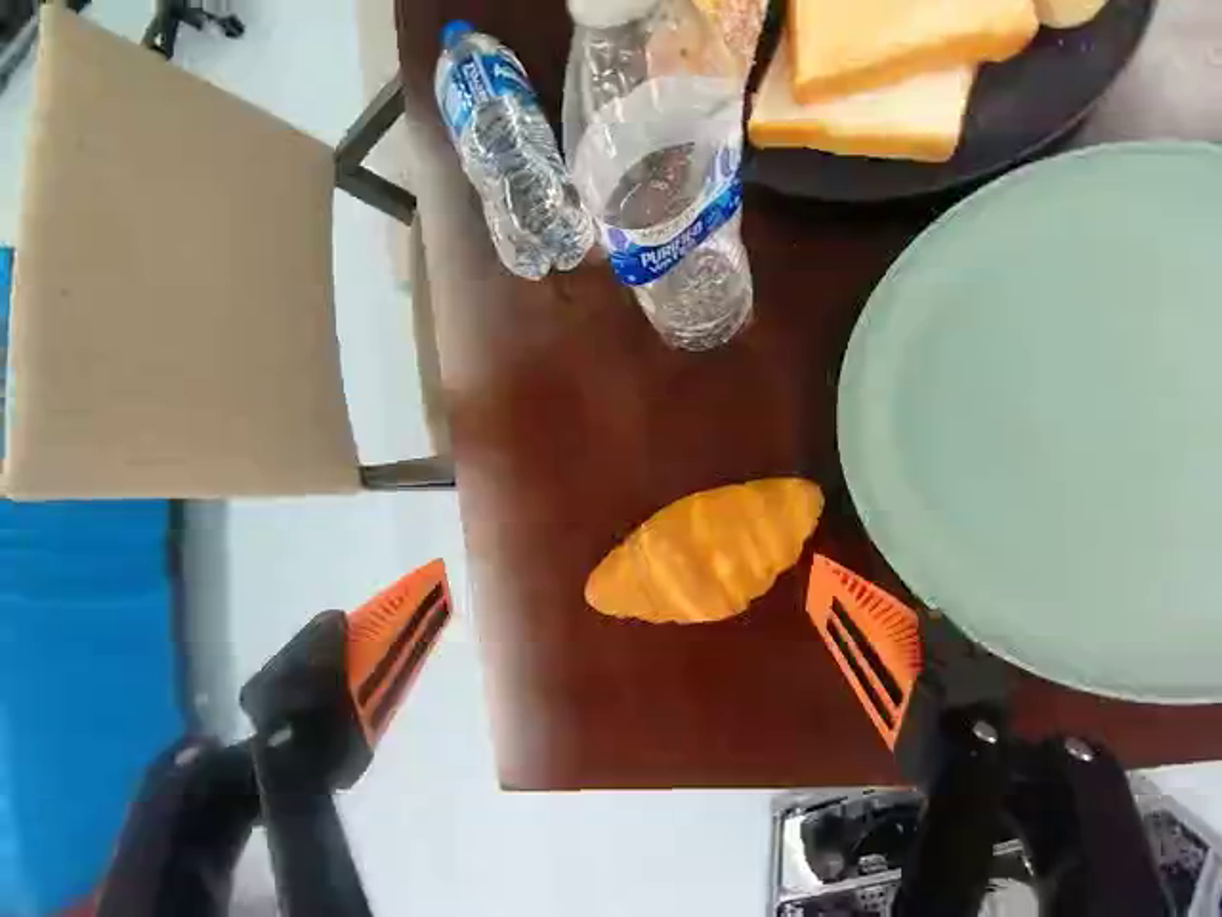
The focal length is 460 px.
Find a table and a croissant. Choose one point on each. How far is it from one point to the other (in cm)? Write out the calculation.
Table: pixel (592, 730), depth ~ 28.4 cm
Croissant: pixel (707, 554), depth ~ 22.8 cm
Offset across the image ~ 13.5 cm
Depth offset = 28.4 - 22.8 = 5.6 cm
Straight-line distance = sqrt(offset across the image**2 + depth offset**2) = sqrt(13.5**2 + 5.6**2) = 14.6 cm
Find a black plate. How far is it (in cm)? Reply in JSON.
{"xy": [1047, 100], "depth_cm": 22.2}
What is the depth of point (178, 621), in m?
1.522
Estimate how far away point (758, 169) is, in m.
0.264
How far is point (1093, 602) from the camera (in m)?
0.203
